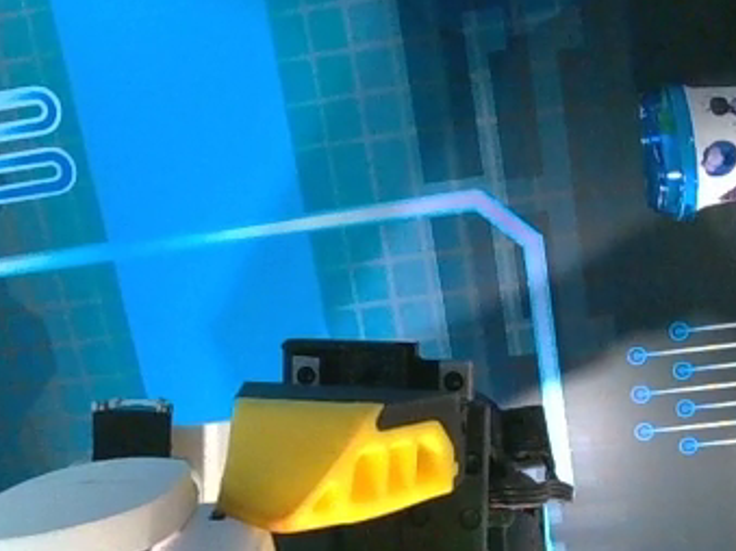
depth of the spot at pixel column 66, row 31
It's about 80.5 centimeters away.
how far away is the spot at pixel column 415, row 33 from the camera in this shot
Close to 74.1 centimeters.
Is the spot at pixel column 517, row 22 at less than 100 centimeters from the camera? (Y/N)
Y
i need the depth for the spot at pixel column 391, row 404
Maybe 19.7 centimeters.
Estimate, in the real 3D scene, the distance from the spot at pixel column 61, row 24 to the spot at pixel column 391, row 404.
My estimate is 71.1 centimeters.
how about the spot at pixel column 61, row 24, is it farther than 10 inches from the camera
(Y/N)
Y
